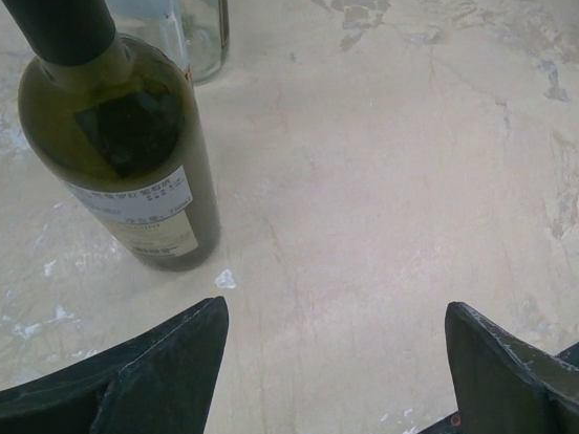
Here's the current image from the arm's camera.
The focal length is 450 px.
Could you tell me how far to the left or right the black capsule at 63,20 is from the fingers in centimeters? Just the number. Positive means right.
-8.5
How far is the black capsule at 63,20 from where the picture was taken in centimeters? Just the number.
13.9
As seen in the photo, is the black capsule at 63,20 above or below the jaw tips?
above
